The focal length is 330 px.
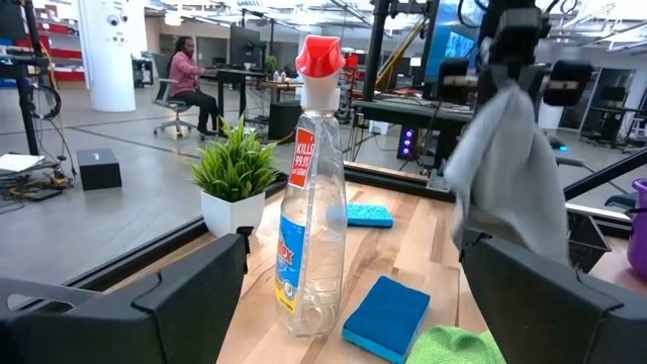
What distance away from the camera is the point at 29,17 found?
2.566m

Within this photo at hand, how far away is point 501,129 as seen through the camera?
23.8cm

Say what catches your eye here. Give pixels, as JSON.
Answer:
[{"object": "grey cloth", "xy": [511, 173]}]

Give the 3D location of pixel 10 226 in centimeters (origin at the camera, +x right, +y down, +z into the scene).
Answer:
(-194.0, 25.8, 199.3)

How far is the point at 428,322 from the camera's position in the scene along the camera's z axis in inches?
13.77

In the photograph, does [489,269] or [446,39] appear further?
[446,39]

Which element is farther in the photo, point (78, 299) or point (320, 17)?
point (320, 17)

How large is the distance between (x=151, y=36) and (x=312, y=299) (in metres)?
6.613

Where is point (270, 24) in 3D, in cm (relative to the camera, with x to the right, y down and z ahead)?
(-85.5, -244.4, 497.2)

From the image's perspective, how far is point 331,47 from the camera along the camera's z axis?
0.240 meters

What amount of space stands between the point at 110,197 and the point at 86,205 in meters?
0.186

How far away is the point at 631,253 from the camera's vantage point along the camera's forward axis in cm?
48.0

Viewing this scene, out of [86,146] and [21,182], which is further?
[86,146]

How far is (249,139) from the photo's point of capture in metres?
0.452

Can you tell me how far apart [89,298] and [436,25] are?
1030 mm

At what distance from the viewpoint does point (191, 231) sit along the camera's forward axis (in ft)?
1.512

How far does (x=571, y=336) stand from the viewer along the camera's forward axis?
0.213 feet

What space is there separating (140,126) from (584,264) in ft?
17.678
